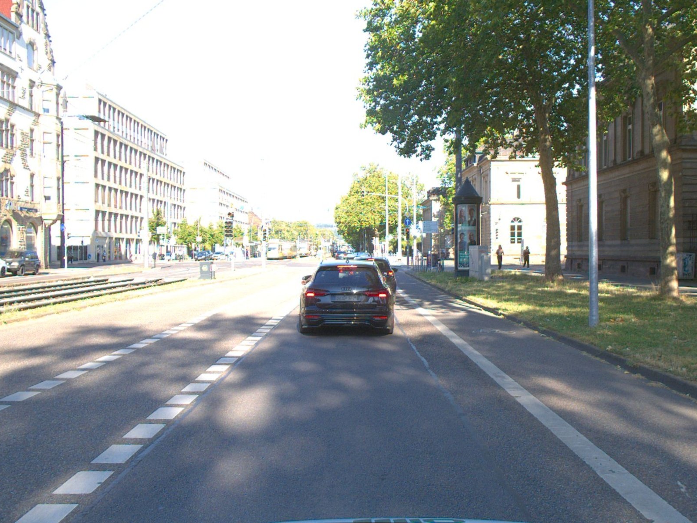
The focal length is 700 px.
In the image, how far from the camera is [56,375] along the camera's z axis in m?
9.02

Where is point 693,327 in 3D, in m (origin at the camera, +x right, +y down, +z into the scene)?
(6.03, 1.10, 12.11)

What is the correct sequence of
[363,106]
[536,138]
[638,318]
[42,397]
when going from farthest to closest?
[536,138] > [363,106] > [638,318] > [42,397]

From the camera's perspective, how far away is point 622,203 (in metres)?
35.7

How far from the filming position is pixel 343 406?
7.35m

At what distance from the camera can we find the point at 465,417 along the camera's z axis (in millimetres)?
6811

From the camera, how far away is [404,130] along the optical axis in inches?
1163

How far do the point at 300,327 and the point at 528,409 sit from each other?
6.93 m

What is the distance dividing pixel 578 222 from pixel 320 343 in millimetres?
33713

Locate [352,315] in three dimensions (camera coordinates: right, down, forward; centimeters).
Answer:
(7, 97, 1326)

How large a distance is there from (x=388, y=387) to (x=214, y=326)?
750 cm

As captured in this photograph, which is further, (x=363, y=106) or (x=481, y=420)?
(x=363, y=106)

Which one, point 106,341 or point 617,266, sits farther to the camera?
point 617,266

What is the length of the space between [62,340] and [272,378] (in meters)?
5.19

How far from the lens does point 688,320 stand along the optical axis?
1317 centimetres

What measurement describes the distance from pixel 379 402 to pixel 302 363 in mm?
2781

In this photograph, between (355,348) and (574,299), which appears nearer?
(355,348)

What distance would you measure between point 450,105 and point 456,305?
315 inches

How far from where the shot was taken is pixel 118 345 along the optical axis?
11.9 metres

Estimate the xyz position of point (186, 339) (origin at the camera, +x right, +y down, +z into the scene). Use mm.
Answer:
(-2917, 1338, 12791)

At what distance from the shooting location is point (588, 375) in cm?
915

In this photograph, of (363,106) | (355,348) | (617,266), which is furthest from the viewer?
(617,266)

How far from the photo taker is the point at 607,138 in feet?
124
